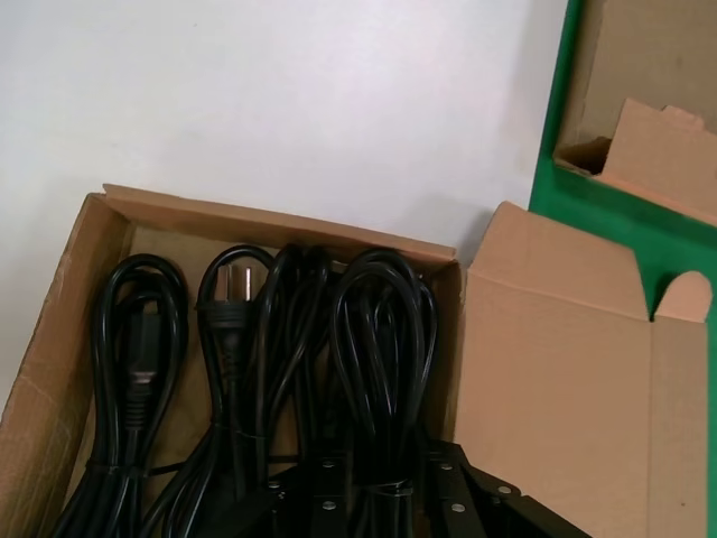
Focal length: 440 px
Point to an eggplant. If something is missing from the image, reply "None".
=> None
